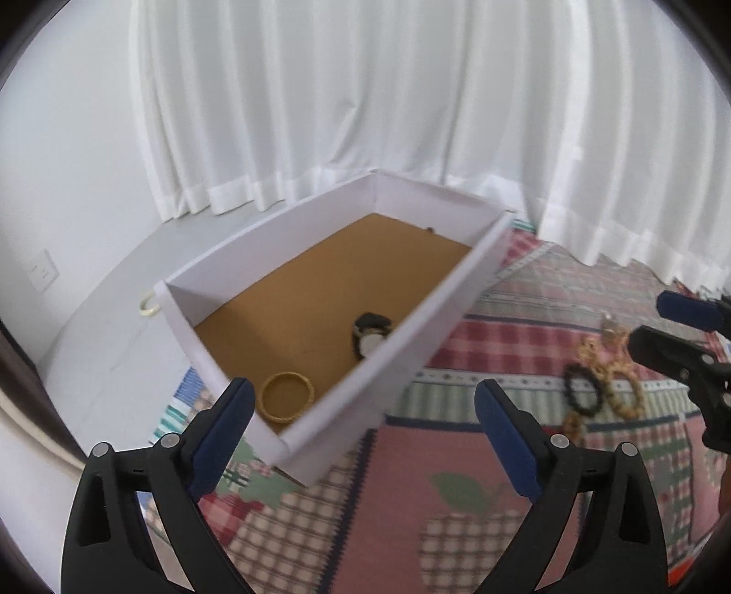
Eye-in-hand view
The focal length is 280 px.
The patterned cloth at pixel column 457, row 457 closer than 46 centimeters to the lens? yep
